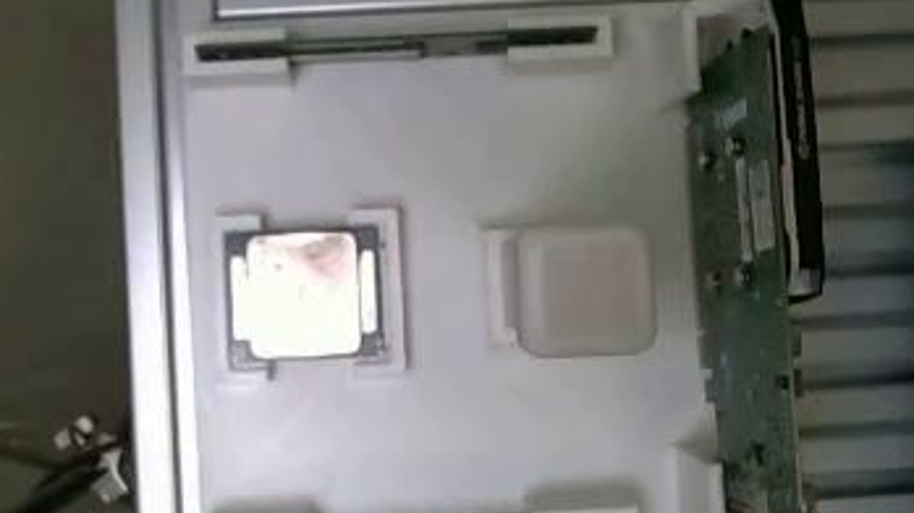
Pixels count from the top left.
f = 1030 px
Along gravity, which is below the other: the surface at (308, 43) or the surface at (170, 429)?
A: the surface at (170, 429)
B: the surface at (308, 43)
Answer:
A
